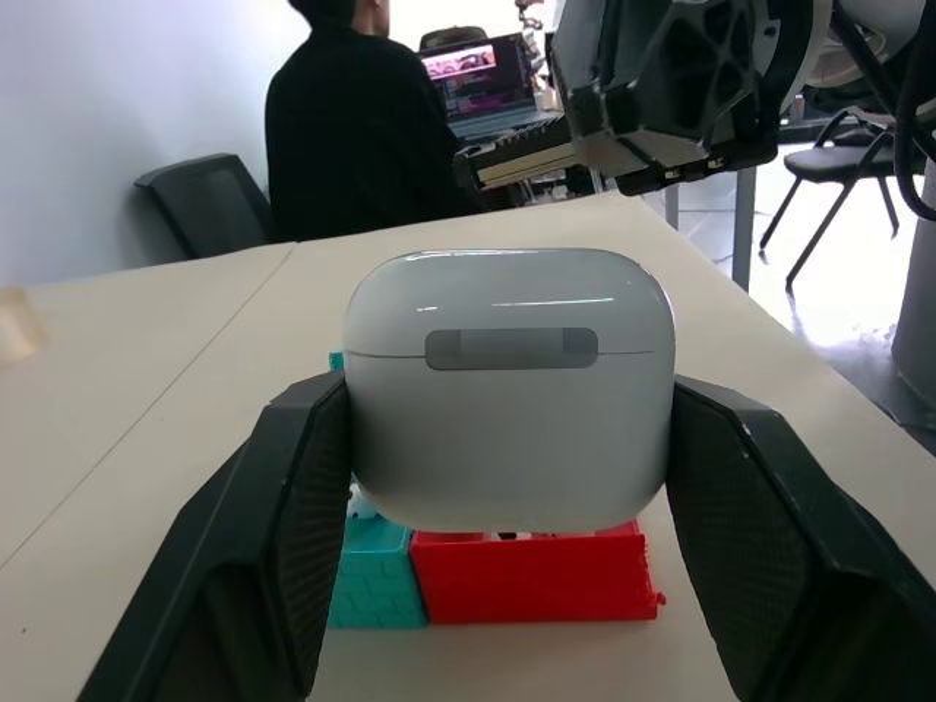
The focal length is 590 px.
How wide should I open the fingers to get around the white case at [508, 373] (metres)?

Maybe 0.049 metres.

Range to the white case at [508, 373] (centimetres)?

Depth: 8.4 centimetres.

